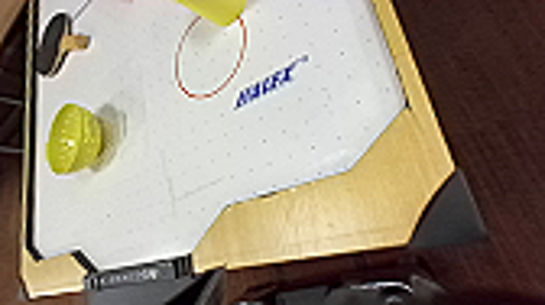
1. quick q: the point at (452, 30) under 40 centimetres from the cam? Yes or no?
no
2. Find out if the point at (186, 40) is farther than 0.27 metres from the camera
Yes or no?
yes
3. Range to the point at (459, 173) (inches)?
7.9 inches
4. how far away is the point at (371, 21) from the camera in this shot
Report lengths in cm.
25.9 centimetres
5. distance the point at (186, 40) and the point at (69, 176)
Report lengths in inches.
14.0 inches
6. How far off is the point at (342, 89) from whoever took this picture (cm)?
26.6 centimetres
